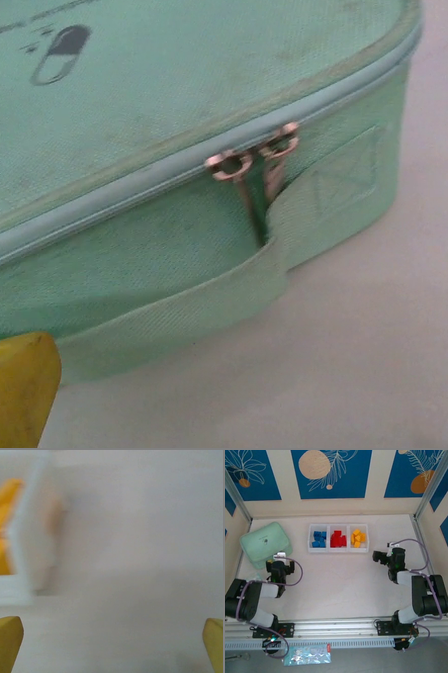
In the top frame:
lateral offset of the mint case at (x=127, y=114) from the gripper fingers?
left 4.1 centimetres
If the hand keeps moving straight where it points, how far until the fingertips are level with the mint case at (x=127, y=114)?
5.9 centimetres
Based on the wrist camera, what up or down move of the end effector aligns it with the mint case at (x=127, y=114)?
up 4.3 centimetres
